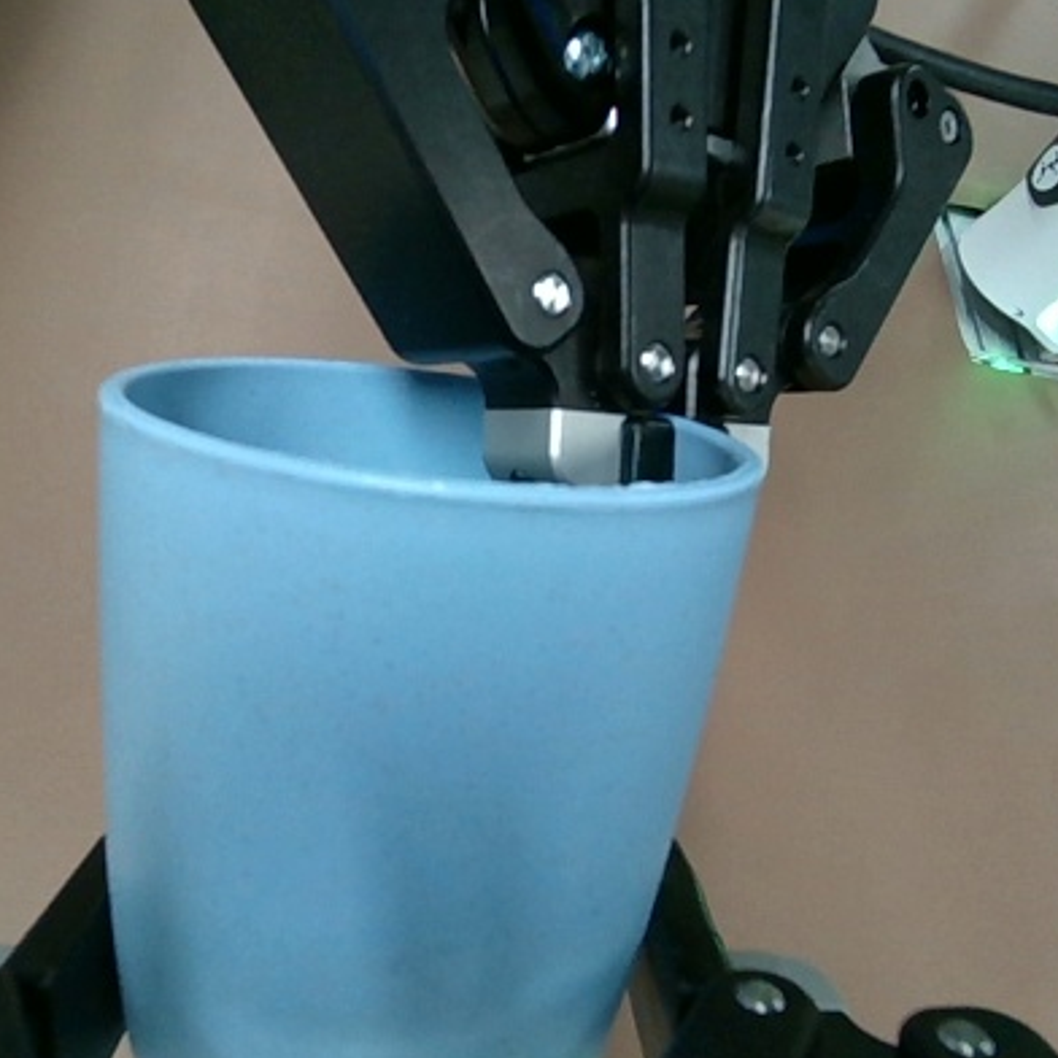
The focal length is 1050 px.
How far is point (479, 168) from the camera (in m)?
0.13
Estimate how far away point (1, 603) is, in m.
0.59
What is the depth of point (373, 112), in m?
0.12
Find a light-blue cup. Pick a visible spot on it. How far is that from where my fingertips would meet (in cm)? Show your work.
Where the fingertips would meet: pixel (390, 876), depth ≈ 16.4 cm
Light-blue cup: pixel (408, 684), depth ≈ 9.7 cm
Forward = object depth − fingertip depth = 9.7 − 16.4 = -6.7 cm
Right of the fingertips ≈ 0.6 cm
Down from the fingertips ≈ -4.3 cm
Straight-line distance = √(forward² + right² + down²) = √((-6.7)² + 0.6² + (-4.3)²) = 8.0 cm
